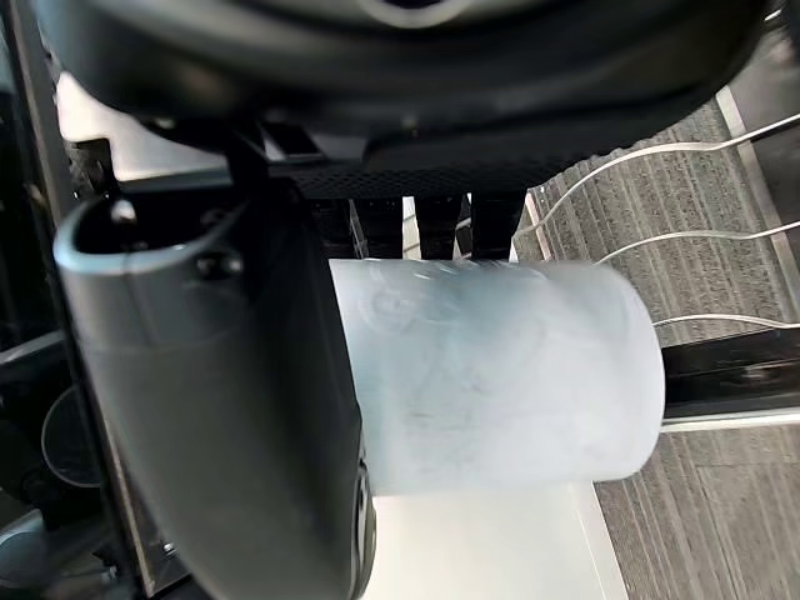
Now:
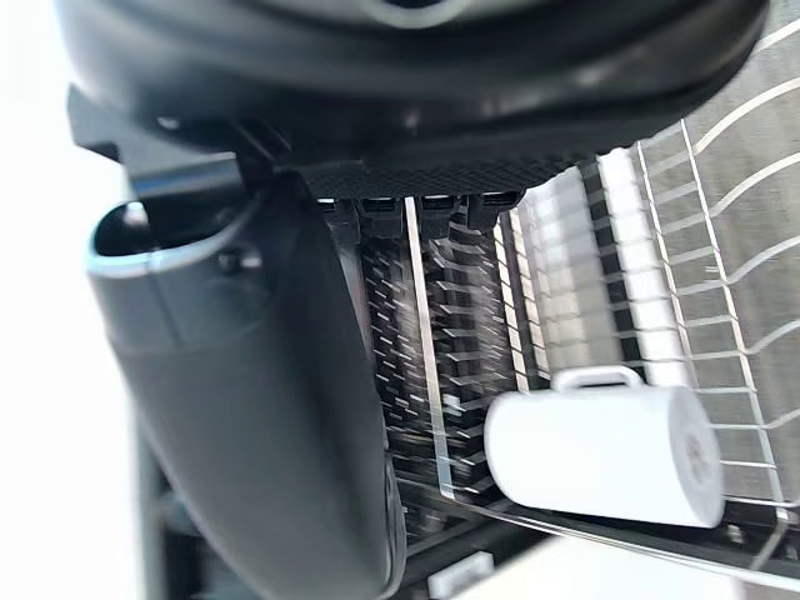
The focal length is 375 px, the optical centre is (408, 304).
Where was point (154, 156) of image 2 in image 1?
moved
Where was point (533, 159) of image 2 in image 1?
on the gripper
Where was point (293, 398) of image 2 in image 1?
on the gripper
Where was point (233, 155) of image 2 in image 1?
on the gripper
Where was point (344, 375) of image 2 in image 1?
on the gripper
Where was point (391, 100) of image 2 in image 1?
on the gripper
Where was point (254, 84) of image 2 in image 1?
on the gripper
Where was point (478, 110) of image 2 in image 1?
on the gripper
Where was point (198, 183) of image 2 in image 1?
moved
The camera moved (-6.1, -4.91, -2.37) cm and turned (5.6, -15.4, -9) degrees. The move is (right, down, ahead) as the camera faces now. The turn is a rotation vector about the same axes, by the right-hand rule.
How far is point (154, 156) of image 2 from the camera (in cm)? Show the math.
Same point in image 1: it moved, so can't triangulate
Depth by eye ≈ 4.7 cm
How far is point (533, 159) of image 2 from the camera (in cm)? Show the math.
Same point in image 1: it moves with the camera, so can't triangulate
Depth by eye ≈ 6.0 cm
